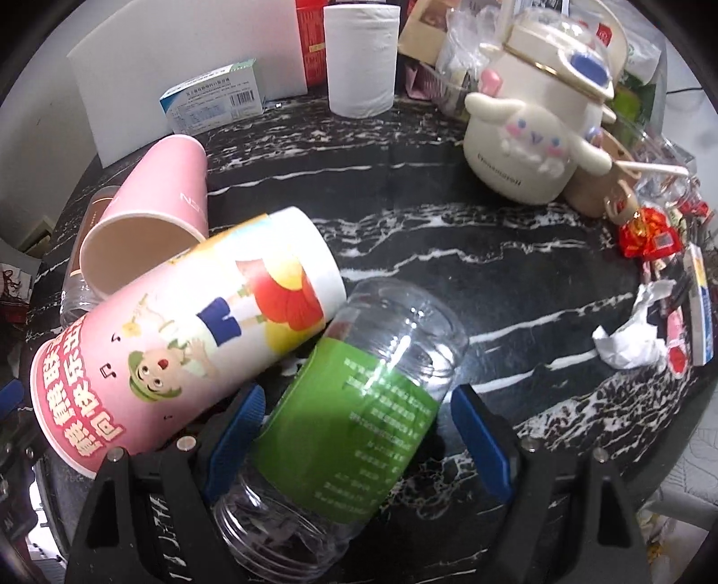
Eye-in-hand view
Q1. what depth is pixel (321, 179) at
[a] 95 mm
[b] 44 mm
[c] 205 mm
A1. [c]

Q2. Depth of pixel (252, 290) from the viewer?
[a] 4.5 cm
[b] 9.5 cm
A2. [b]

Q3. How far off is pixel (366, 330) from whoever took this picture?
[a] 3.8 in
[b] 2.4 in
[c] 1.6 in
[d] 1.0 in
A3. [a]

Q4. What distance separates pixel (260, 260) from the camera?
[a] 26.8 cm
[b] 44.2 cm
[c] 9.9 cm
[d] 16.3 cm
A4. [c]

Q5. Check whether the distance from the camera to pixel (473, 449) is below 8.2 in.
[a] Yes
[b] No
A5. [a]

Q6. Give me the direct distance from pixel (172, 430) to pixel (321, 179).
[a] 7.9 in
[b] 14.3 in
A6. [a]

